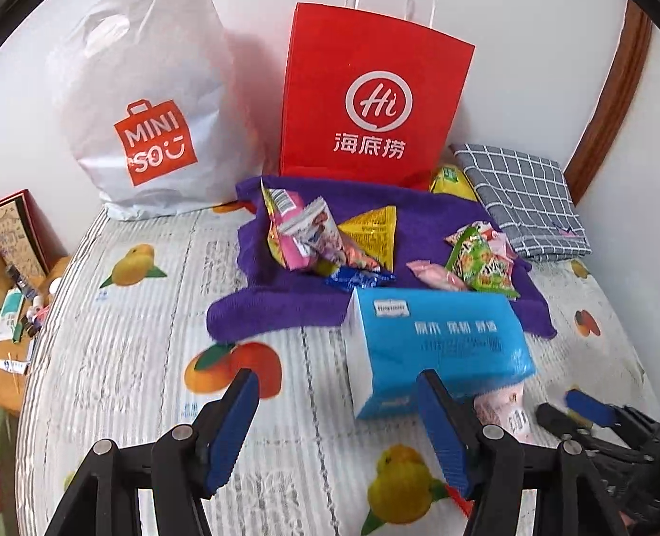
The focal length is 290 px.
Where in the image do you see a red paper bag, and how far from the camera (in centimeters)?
(371,96), 31.2 centimeters

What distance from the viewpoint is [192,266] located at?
293mm

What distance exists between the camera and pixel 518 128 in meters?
0.462

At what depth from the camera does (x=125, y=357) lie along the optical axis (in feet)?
0.681

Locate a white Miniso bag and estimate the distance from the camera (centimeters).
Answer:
(146,106), 23.4 centimeters

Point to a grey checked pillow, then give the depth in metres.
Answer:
(523,196), 0.457 metres

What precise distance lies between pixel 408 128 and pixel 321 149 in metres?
0.119

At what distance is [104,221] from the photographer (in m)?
0.331

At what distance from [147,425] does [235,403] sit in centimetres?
16.1

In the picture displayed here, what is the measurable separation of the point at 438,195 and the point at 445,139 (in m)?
0.088

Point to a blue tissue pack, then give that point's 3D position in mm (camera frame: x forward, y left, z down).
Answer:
[433,344], at (194, -73, 53)

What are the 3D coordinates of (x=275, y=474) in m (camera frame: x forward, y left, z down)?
(0.166, 0.040, 0.144)

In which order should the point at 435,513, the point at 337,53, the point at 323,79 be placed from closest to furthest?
the point at 435,513 < the point at 337,53 < the point at 323,79

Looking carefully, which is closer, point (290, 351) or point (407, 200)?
point (290, 351)

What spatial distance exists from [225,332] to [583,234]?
2.311 ft

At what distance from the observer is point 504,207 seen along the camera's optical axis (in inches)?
15.86

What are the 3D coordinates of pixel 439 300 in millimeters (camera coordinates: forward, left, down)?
(226, -89, 25)

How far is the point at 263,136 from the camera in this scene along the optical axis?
0.428m

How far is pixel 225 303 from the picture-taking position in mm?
229

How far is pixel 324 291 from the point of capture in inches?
10.91

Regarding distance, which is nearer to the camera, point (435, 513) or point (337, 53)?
point (435, 513)

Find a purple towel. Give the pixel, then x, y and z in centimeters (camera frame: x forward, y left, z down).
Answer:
(285, 301), at (23.5, 3.6, 2.7)
